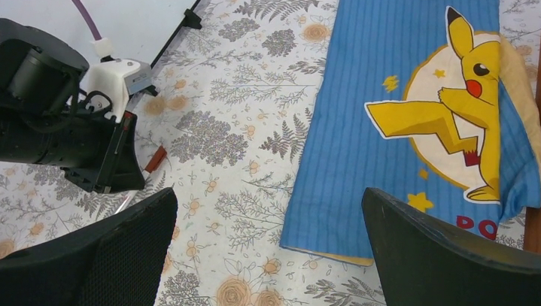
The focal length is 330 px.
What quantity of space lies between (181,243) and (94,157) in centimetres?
14.8

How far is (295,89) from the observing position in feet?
1.591

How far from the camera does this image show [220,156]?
459 millimetres

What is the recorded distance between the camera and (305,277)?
1.178 feet

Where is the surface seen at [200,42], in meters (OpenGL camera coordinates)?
(-0.125, 0.198, -0.583)

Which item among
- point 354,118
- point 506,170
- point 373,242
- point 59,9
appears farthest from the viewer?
point 59,9

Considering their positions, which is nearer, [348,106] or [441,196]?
[441,196]

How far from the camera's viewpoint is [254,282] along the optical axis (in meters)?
0.369

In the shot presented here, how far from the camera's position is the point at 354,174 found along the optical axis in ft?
1.279

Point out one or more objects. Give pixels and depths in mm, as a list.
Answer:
- blue cloth (401,60): 456 mm

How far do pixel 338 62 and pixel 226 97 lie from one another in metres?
0.177

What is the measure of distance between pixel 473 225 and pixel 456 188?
0.139 ft

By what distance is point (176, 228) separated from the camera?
1.385 feet

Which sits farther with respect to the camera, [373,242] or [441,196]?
[441,196]

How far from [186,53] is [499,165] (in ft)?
1.622

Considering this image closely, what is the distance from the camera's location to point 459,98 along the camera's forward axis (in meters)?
0.404

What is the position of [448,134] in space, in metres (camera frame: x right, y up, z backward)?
(0.214, 0.022, -0.387)

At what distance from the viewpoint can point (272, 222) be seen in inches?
15.64
